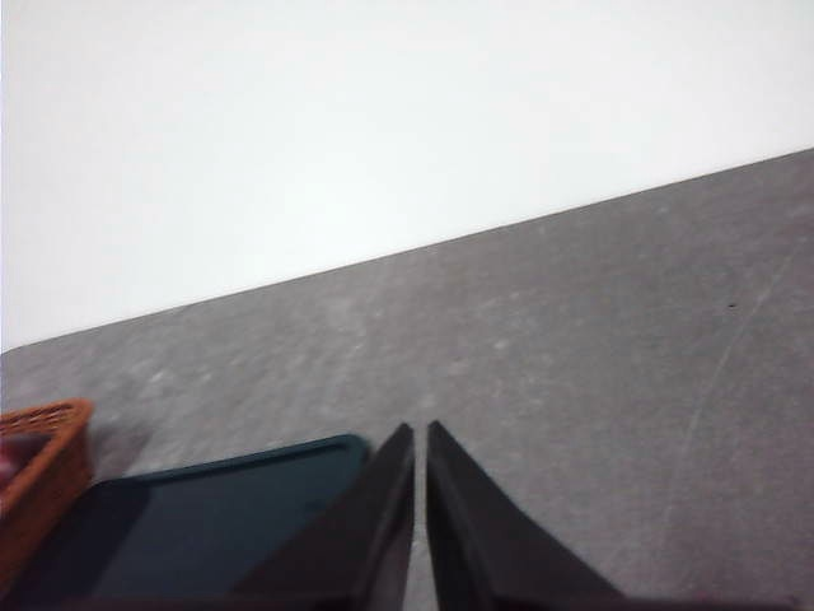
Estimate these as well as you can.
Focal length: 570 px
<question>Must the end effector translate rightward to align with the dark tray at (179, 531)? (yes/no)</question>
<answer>no</answer>
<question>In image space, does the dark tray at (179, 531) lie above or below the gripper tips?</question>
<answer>below</answer>
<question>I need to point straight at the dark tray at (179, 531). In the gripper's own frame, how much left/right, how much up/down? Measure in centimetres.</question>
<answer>left 17.5cm, then down 23.7cm</answer>
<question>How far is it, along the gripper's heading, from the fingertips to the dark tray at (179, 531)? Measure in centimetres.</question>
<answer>23.0cm</answer>
